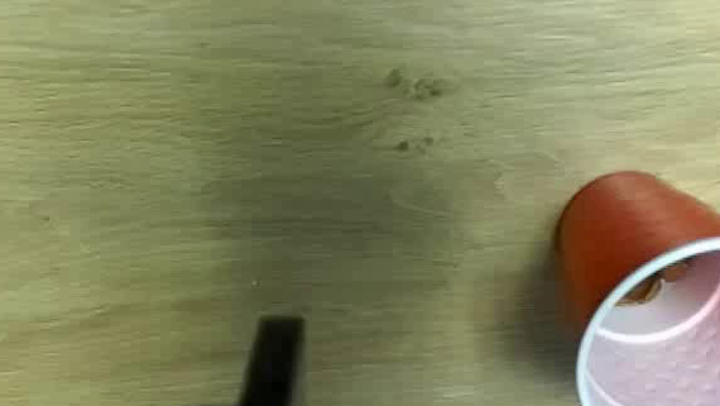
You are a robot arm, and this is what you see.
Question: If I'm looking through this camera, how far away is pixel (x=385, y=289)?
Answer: Approx. 452 millimeters

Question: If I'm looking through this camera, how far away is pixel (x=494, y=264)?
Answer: Approx. 449 millimeters

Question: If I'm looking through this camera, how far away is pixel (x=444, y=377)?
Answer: Approx. 470 millimeters

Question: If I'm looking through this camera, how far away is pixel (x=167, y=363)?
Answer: Approx. 463 millimeters

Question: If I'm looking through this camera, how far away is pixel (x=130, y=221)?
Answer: Approx. 436 millimeters

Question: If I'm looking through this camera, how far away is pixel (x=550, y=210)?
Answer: Approx. 440 millimeters

